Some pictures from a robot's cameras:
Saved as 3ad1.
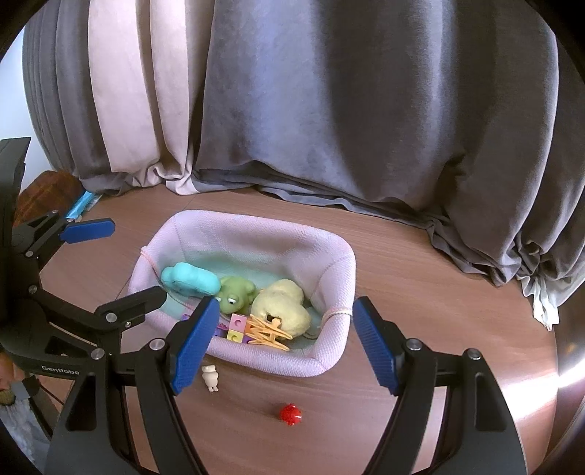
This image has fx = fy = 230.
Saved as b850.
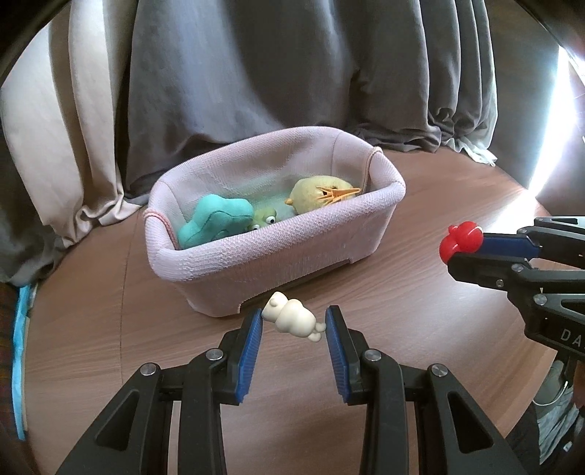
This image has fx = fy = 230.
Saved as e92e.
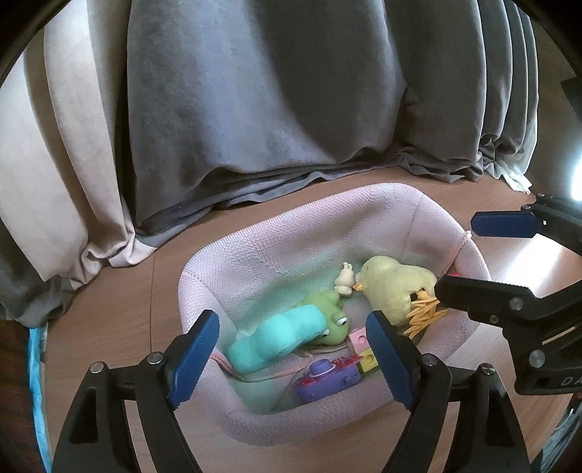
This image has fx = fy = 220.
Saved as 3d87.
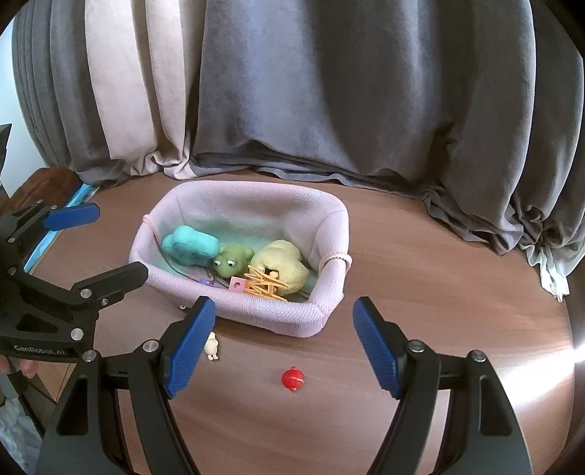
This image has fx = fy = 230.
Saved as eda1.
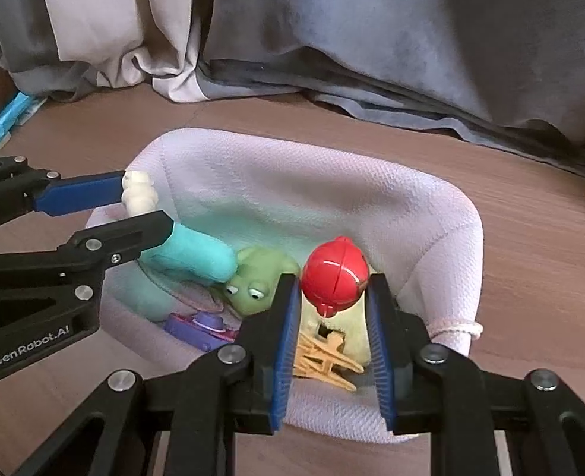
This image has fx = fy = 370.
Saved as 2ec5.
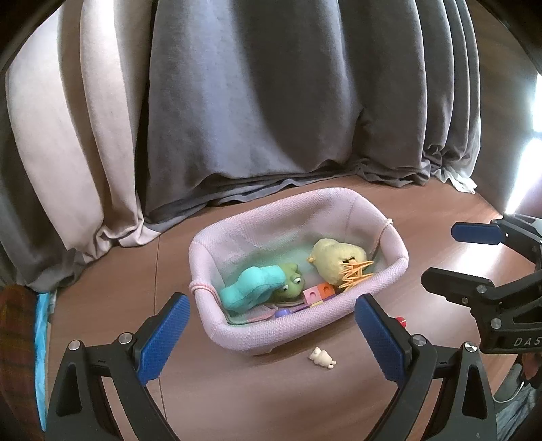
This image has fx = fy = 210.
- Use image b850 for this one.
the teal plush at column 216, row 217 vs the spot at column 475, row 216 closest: the teal plush at column 216, row 217
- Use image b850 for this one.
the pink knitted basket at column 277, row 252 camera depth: 15.4 centimetres
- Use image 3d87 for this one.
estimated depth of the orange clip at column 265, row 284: 22.0 centimetres
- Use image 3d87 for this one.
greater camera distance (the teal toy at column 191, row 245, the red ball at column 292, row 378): the teal toy
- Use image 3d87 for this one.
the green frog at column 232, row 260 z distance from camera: 26.7 centimetres
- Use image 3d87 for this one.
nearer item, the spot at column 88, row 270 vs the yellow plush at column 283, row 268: the yellow plush at column 283, row 268
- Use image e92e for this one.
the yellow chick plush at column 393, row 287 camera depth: 15.8 centimetres
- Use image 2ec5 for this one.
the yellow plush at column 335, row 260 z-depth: 22.7 centimetres
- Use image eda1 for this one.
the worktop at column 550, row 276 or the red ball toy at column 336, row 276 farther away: the worktop
